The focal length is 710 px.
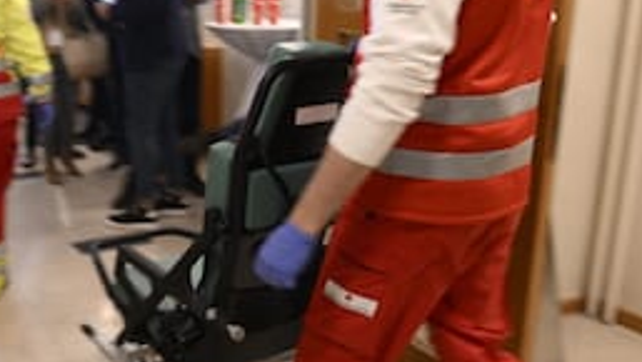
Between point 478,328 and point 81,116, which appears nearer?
point 478,328

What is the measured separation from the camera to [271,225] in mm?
1703

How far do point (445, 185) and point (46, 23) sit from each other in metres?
3.16

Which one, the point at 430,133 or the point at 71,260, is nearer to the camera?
the point at 430,133

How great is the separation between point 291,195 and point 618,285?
1.67 metres

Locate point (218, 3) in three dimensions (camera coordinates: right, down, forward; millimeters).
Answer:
(-581, -1001, 3876)

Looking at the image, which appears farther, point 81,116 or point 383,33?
point 81,116

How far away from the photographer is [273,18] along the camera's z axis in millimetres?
3637

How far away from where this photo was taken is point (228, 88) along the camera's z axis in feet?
14.1

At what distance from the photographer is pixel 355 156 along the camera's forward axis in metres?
1.23

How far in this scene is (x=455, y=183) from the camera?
1.36 m

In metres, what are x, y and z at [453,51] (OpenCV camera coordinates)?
(0.23, -0.24, 1.31)

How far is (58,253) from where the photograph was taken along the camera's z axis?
10.4ft

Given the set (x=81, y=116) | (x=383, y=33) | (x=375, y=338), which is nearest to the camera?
(x=383, y=33)

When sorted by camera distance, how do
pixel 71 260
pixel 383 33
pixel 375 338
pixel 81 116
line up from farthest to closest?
pixel 81 116 > pixel 71 260 > pixel 375 338 > pixel 383 33

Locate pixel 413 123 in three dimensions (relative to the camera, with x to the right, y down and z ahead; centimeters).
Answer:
(16, -11, 135)

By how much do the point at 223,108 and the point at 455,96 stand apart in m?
3.07

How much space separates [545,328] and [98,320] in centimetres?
154

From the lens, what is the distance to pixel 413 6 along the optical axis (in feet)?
3.87

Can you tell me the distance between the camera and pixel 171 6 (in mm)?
3359

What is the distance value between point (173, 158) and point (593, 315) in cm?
210

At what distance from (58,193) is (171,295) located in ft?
8.07

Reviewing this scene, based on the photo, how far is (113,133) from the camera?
4.38 m
